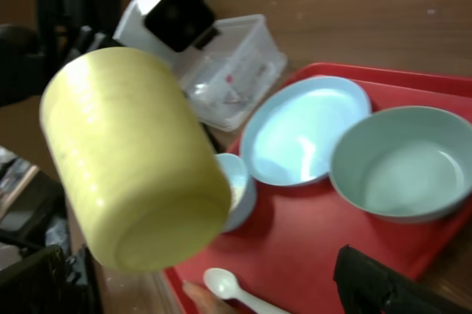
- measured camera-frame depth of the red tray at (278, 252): 337 millimeters
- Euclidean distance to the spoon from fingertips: 288 millimeters
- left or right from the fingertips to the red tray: right
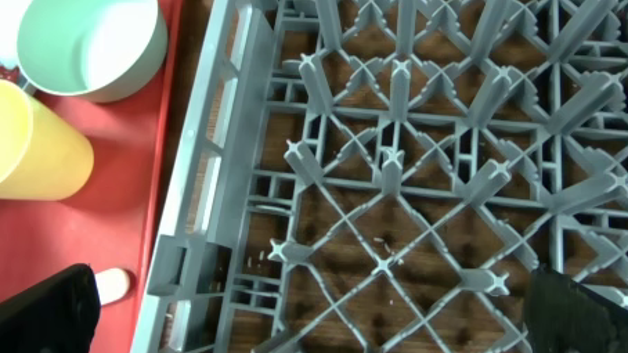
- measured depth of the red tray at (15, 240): 346 millimeters
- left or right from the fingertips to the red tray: left
